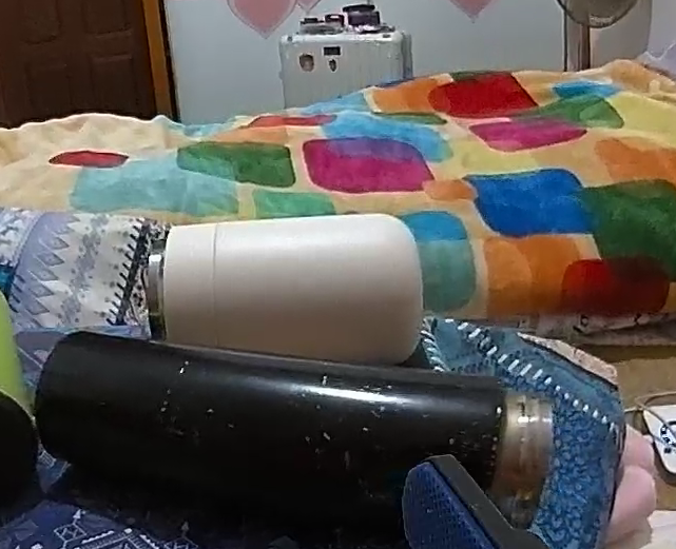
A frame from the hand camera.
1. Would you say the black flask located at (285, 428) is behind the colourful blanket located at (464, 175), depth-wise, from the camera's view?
No
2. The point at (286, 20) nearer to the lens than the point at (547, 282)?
No
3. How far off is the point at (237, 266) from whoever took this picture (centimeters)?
32.1 cm
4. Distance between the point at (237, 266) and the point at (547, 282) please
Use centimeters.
45.7 cm
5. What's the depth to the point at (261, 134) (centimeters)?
89.0 cm
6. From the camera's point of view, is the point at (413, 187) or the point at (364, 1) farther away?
The point at (364, 1)
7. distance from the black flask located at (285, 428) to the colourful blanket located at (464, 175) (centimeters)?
65.3 cm
